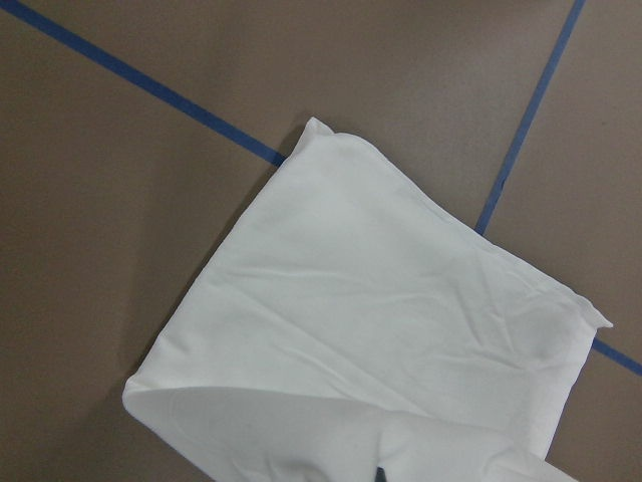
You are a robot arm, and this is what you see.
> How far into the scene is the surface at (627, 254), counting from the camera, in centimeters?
43.9
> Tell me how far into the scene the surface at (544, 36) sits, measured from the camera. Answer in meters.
0.420
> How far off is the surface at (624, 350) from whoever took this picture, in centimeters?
43.9
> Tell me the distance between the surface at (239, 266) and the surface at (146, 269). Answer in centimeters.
6.5
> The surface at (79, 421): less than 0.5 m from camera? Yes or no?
yes
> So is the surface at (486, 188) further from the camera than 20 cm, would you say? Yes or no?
yes
